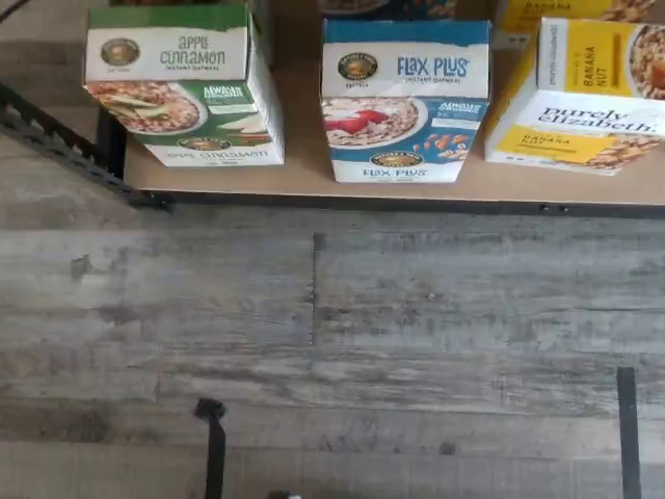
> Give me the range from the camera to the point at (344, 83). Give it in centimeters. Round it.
46 cm
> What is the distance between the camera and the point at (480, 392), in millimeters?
704 mm
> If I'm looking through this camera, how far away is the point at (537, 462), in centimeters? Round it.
69 cm
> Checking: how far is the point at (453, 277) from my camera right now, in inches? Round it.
28 in
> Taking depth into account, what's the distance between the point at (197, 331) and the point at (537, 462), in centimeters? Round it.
41 cm
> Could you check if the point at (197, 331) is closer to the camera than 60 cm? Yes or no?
no
